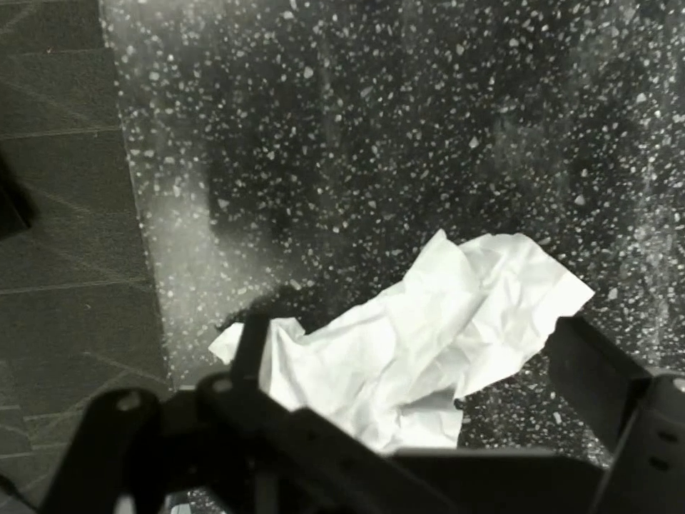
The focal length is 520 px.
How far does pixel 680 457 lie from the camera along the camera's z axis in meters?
0.089

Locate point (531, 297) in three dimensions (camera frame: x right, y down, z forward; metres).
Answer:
(0.077, 0.016, 0.218)

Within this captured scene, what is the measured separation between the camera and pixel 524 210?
0.216 m

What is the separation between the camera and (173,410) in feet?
0.365

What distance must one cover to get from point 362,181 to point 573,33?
9.3cm

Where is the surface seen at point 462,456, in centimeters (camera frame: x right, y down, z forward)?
(2.2, 3.7, 9.7)

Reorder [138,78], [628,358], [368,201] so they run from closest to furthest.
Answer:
[628,358] → [138,78] → [368,201]

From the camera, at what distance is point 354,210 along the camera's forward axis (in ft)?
0.678

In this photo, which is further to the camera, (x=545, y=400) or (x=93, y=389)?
(x=93, y=389)

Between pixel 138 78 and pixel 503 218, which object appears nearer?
pixel 138 78

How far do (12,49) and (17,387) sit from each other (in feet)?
2.317

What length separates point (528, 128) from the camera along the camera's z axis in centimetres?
20.6

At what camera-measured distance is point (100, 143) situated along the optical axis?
3.229 feet

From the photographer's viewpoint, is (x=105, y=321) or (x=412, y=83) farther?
(x=105, y=321)

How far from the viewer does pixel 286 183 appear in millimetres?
200

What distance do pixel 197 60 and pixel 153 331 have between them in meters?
1.032

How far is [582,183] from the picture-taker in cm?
21.6

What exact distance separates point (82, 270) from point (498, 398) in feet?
3.341

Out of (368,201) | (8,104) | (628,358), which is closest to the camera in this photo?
(628,358)

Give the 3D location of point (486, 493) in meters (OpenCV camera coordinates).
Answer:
(0.024, 0.039, 0.087)

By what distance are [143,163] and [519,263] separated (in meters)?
0.152

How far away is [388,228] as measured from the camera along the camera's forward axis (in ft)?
0.692

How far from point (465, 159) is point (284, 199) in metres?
0.072
